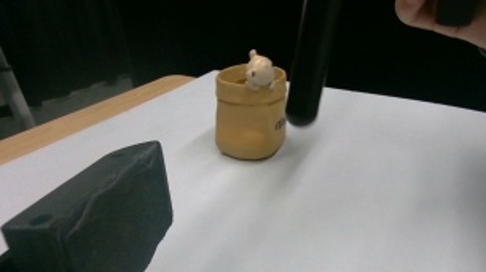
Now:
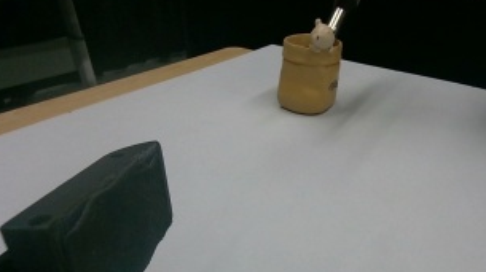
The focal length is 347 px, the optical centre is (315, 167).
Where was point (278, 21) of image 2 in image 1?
[224, 39]
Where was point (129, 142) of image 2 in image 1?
hidden
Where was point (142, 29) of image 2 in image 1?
[83, 53]
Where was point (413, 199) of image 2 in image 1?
[384, 269]
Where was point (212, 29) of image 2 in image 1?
[156, 51]
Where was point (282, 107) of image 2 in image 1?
[223, 153]
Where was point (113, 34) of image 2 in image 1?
[50, 60]
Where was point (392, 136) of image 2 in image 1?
[353, 177]
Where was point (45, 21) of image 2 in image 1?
out of view
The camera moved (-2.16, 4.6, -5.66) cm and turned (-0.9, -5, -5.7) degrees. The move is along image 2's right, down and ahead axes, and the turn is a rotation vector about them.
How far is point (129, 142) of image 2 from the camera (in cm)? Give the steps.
Match in image 1: hidden, so can't triangulate
Depth ≈ 33.7 cm
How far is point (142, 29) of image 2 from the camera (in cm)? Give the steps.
Match in image 1: (83, 53)
Lens distortion: small
Without the rotation = (83, 53) rotated by (0.9, 5, 5.7) degrees = (135, 33)
Shift in x = 135 - 142 = -7 px, too small to triangulate
Depth ≈ 234.3 cm
